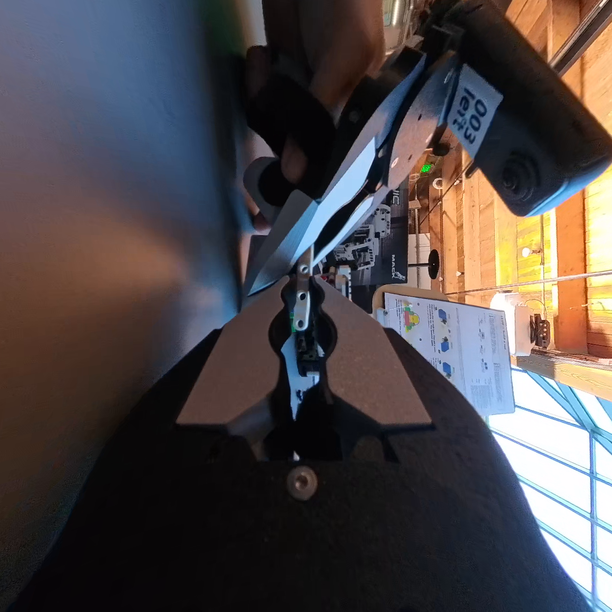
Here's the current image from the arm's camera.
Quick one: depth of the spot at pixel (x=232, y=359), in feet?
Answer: ~0.3 ft
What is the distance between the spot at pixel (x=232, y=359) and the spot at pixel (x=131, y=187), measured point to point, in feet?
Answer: ~0.2 ft
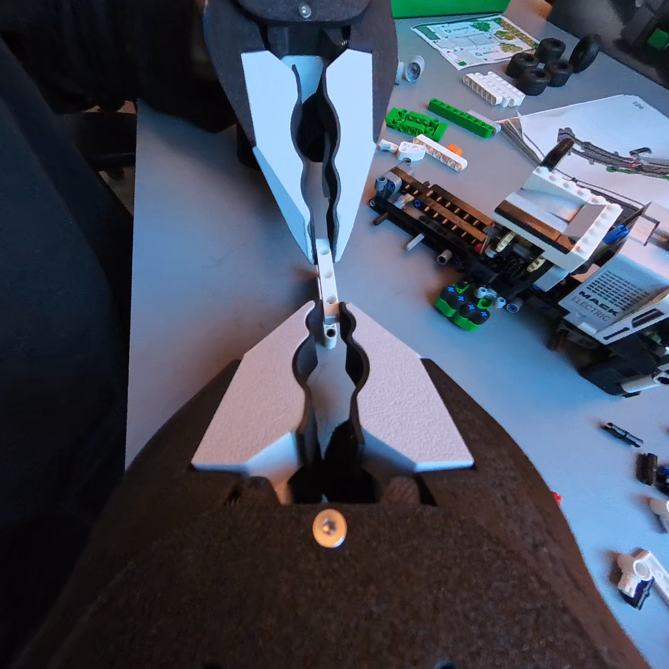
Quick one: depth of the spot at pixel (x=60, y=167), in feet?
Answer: ~0.6 ft
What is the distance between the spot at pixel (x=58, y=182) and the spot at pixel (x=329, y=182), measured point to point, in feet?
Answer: ~0.6 ft
